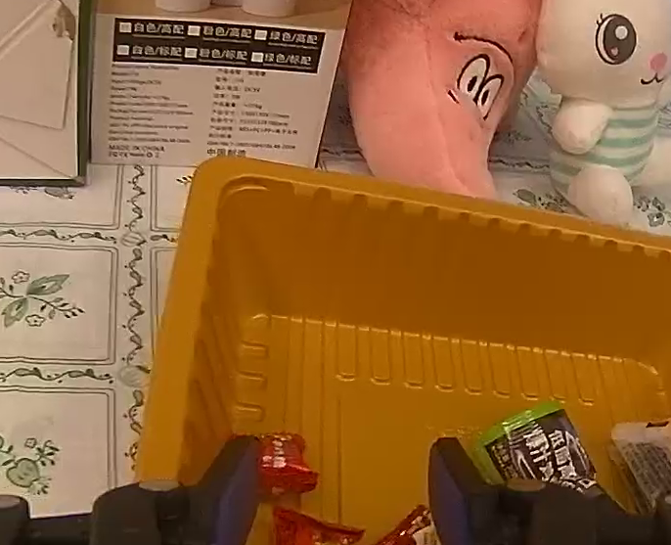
What's the depth of the yellow plastic tray at (444, 255) in this frame? A rough figure will do.
Answer:
Roughly 31 cm.
From where the camera is, is pixel (438, 384) the more distant one compared to the pink plush star at (444, 50)?
Answer:
Nope.
Guess how far the green packet at (537, 446) is from the lens. A rough figure will do.
Answer:
Roughly 28 cm.
I'd like to know which is nearer the camera: the white rabbit plush at (615, 69) or pixel (236, 312).
Answer:
Pixel (236, 312).
What's the distance between the green packet at (537, 446) and the white rabbit plush at (615, 69)? A rough figure will do.
Answer:
Roughly 23 cm.
Estimate the camera's range to the humidifier box at (234, 1). A rough figure will do.
Answer:
Roughly 34 cm.
Pixel (392, 317) is less than 20 cm from camera, true?
Answer:
Nope.
